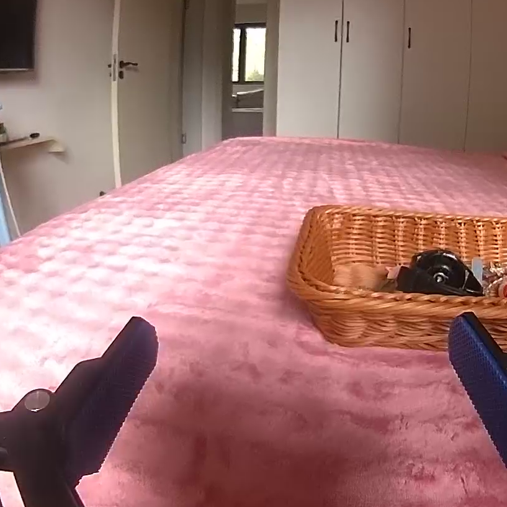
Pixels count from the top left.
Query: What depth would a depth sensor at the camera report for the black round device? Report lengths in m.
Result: ~0.304 metres.
